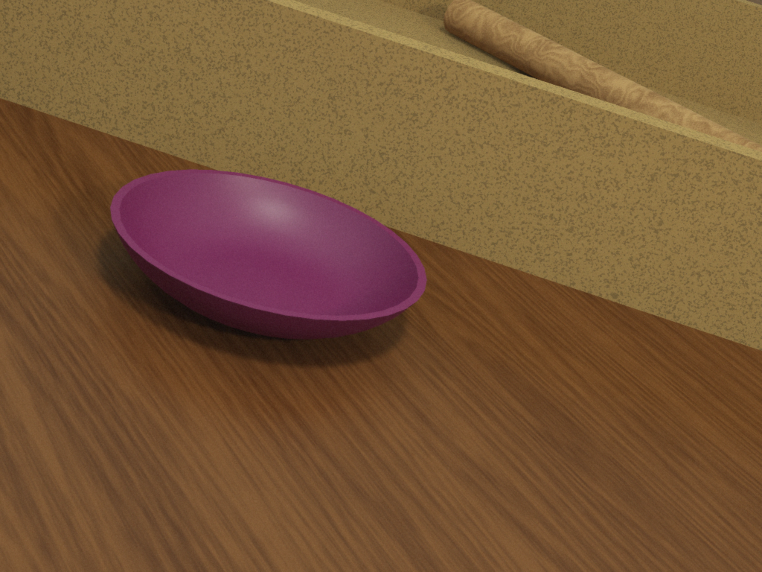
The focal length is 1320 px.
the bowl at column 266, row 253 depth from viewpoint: 0.48 metres.
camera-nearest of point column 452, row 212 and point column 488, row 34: Point column 452, row 212.
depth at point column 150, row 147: 0.55 metres.
